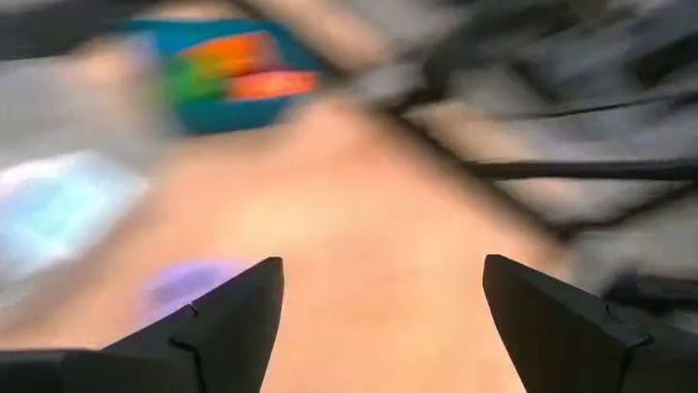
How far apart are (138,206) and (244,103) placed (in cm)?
15.9

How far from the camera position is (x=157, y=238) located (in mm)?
367

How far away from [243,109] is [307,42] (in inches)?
9.36

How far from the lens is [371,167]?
1.821 feet

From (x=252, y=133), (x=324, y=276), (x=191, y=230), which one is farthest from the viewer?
(x=252, y=133)

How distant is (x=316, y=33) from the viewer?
0.639 m

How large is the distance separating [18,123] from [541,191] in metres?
0.749

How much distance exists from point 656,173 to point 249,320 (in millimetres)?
599

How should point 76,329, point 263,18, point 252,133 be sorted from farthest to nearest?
1. point 263,18
2. point 252,133
3. point 76,329

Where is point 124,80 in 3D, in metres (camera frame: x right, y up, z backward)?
(-0.267, 0.137, -0.437)

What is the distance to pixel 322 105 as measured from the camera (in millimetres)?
570

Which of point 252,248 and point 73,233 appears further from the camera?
point 252,248

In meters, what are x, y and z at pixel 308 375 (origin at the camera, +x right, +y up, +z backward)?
(-0.040, -0.180, -0.368)

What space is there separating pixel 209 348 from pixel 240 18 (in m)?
0.608

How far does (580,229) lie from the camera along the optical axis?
60.4 centimetres

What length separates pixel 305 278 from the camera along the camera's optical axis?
0.418 m

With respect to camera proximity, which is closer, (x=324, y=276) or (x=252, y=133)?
(x=324, y=276)

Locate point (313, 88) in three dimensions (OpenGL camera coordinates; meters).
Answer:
(-0.055, 0.167, -0.579)

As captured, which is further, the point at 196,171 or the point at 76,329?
the point at 196,171

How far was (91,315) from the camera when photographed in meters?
0.310

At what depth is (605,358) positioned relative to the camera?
0.061 metres

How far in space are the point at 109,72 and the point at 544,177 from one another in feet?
1.963

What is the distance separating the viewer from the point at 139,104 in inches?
16.95
